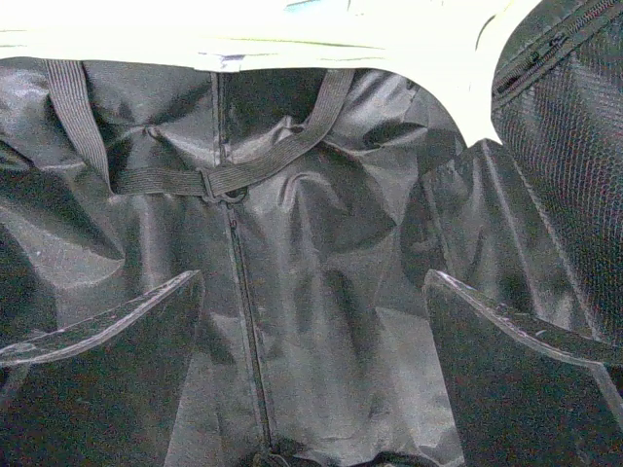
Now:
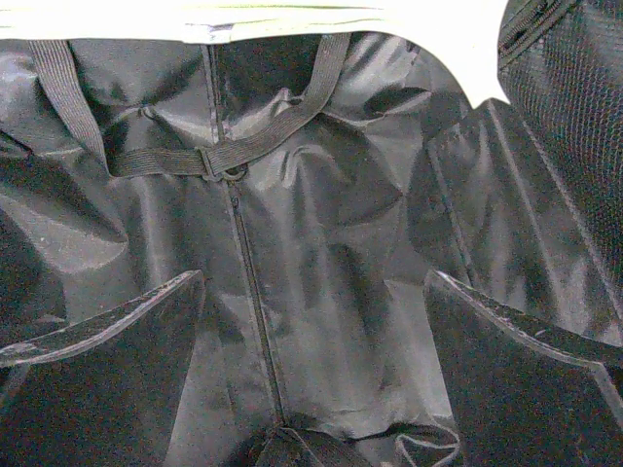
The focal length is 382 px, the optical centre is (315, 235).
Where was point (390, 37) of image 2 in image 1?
[392, 75]
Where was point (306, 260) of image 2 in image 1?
[300, 285]
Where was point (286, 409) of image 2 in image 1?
[274, 434]
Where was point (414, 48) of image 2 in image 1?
[413, 86]
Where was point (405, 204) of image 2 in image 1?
[399, 235]
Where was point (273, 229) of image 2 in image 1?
[269, 252]
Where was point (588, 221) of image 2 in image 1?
[573, 260]
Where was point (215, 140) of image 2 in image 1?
[217, 162]
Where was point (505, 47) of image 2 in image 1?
[499, 91]
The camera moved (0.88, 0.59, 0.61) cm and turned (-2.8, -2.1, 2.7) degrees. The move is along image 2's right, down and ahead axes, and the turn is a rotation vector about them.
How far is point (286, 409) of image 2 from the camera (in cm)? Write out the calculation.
Same point in image 1: (274, 434)
Lens distortion: small
Corrected for the turn = (274, 434) rotated by (2.8, 2.1, -2.7) degrees = (298, 412)
Disparity in x = 298 - 286 = 12 px
Pixels from centre = 298 - 315 = -17 px
Depth = (focal length · move right - pixels from centre · move ahead) / disparity = (382 · 0.88 - (-17) · 0.61) / 12 = (336.16 - (-10.37)) / 12 = 346.53 / 12 = 28.9 cm
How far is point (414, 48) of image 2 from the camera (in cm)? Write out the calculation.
Same point in image 1: (413, 86)
Lens distortion: small
Corrected for the turn = (413, 86) rotated by (2.8, 2.1, -2.7) degrees = (422, 57)
Disparity in y = 57 - 48 = 9 px, too small to triangulate
Estimated depth ≈ 31.1 cm
